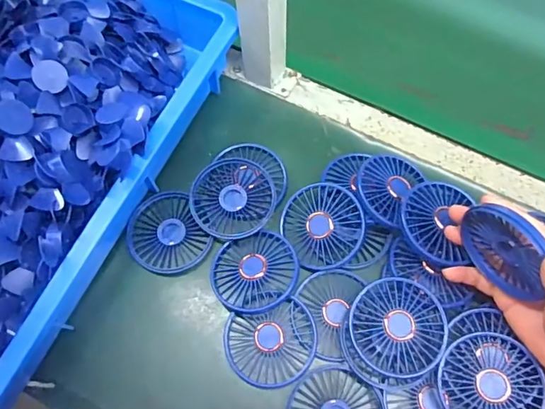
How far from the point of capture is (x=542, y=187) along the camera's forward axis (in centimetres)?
49.9

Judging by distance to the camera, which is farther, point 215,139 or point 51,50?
point 215,139

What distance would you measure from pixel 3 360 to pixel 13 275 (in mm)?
71

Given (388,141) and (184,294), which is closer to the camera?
(184,294)

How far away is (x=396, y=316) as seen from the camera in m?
0.416

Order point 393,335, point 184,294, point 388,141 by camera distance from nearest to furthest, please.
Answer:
point 393,335 → point 184,294 → point 388,141

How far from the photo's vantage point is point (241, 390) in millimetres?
429

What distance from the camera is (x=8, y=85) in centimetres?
41.1

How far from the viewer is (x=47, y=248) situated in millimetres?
391

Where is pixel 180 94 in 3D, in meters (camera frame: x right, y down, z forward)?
(-0.091, -0.109, 0.459)

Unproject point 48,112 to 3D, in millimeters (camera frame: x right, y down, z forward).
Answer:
(-202, -83, 417)

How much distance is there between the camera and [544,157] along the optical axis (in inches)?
22.54

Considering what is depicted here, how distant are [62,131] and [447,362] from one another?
0.408m

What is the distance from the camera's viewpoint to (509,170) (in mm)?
507

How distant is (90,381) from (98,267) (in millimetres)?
110

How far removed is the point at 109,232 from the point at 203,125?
0.160 meters

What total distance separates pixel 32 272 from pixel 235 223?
0.191m

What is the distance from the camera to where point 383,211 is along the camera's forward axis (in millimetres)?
464

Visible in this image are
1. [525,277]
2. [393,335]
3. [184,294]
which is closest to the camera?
[525,277]

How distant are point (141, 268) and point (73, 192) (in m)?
0.106

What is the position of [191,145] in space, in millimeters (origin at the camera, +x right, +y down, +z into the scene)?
(-92, -67, 526)

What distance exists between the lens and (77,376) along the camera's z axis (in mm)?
435

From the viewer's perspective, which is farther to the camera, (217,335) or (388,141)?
(388,141)
